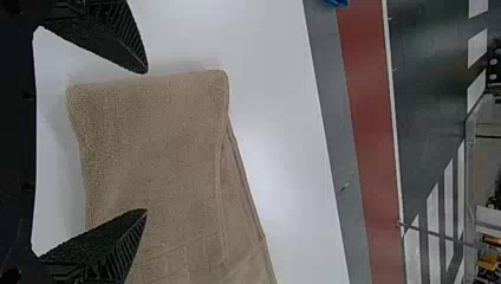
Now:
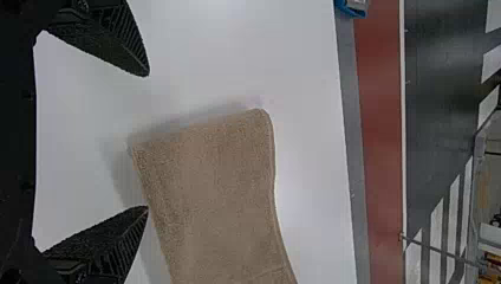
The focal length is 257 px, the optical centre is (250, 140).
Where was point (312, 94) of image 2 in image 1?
[281, 65]
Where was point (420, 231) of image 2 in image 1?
[416, 217]
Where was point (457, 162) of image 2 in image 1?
[449, 147]
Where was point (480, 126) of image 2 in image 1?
[469, 110]
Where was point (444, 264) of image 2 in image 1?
[443, 248]
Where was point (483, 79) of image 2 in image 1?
[469, 65]
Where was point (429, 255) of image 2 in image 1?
[427, 239]
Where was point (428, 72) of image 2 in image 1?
[414, 59]
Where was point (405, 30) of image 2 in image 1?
[389, 17]
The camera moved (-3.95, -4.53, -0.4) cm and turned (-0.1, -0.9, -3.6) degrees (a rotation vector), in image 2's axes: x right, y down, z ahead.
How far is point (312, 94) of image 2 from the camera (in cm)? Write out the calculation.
In image 1: (281, 65)
Lens distortion: small
With the camera's turn undone = (281, 65) rotated by (0.1, 0.9, 3.6) degrees = (290, 67)
Parallax in y = 67 − 94 = -27 px
Pixels from centre = 67 − 140 = -73 px
Depth = (focal length × move down − pixels from centre × move ahead) ÷ parallax = (257 × (-4.53) − (-73) × (-0.4)) ÷ (-27) = (-1164.21 − 29.2) ÷ (-27) = -1193.41 ÷ (-27) = 44.2 cm
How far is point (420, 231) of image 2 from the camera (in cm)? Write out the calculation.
In image 1: (416, 217)
Lens distortion: small
With the camera's turn undone = (416, 217) rotated by (0.1, 0.9, 3.6) degrees = (416, 228)
Parallax in x = 416 − 420 = -4 px, too small to triangulate
Depth by eye ≈ 346.6 cm
